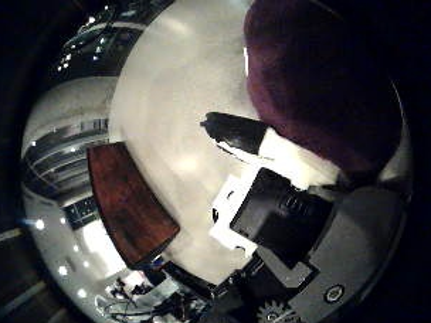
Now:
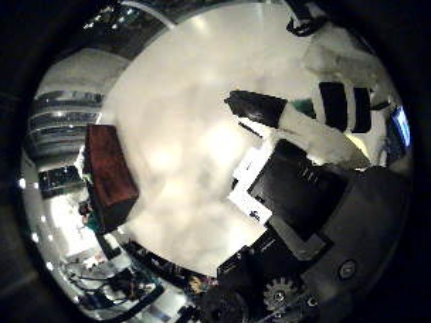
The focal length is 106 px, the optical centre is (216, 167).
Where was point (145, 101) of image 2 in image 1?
[153, 87]
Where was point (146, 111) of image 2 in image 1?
[159, 98]
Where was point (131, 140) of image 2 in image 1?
[147, 154]
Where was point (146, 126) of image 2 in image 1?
[166, 122]
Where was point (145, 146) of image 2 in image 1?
[172, 157]
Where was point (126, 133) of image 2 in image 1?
[139, 146]
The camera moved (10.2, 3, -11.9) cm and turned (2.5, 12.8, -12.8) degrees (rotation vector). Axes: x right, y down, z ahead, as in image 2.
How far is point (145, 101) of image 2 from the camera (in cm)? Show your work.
In image 1: (153, 87)
Lens distortion: too large to triangulate
Depth ~ 24.9 cm
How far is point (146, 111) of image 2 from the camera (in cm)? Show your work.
In image 1: (159, 98)
Lens distortion: too large to triangulate
Depth ~ 24.8 cm
